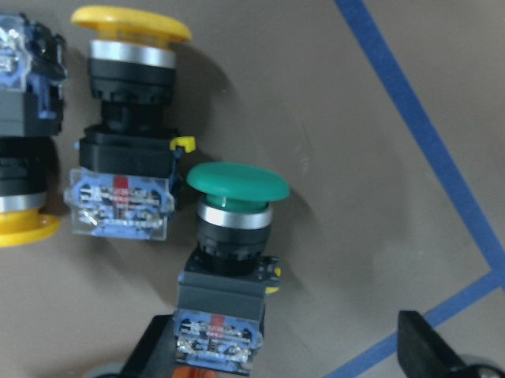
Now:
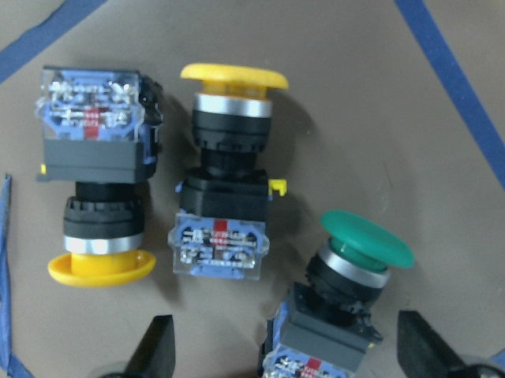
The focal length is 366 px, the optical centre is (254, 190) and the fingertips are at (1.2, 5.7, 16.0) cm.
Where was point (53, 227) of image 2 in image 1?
out of view
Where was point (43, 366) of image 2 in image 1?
out of view
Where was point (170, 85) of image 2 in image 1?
[74, 38]
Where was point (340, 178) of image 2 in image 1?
[258, 138]
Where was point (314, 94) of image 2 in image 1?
[227, 51]
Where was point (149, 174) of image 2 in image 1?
[50, 131]
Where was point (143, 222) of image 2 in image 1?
[44, 182]
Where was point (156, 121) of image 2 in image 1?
[56, 75]
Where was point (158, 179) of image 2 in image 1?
[65, 138]
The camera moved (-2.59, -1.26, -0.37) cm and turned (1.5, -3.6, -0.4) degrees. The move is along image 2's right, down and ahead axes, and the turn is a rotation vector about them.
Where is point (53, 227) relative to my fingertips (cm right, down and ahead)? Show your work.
Same point in image 1: out of view, so can't triangulate
Estimated depth ≈ 16.3 cm
Right of the camera = (x - centre x) * depth / focal length = (53 - 254) * 16.3 / 366 = -9.0 cm
Down from the camera = (y - centre y) * depth / focal length = (227 - 190) * 16.3 / 366 = 1.6 cm
From the fingertips = (right, down, depth) - fingertips = (-9.0, 1.6, 16.3) - (1.2, 5.7, 16.0) = (-10.2, -4.1, 0.3) cm
Between the fingers? no
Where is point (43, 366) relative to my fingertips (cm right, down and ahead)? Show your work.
Same point in image 1: out of view, so can't triangulate
Estimated depth ≈ 17.5 cm
Right of the camera = (x - centre x) * depth / focal length = (43 - 254) * 17.5 / 366 = -10.1 cm
Down from the camera = (y - centre y) * depth / focal length = (366 - 190) * 17.5 / 366 = 8.4 cm
From the fingertips = (right, down, depth) - fingertips = (-10.1, 8.4, 17.5) - (1.2, 5.7, 16.0) = (-11.3, 2.7, 1.5) cm
Between the fingers? no
